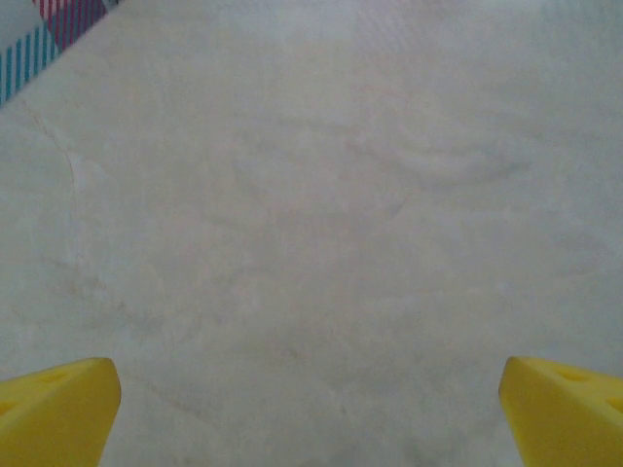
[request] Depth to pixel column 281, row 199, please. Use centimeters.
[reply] 19.8 cm
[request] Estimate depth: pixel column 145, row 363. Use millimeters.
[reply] 148 mm
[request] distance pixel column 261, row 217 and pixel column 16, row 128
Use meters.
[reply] 0.171 m
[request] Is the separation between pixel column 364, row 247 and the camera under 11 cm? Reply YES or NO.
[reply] NO
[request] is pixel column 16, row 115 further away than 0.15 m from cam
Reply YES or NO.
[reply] YES
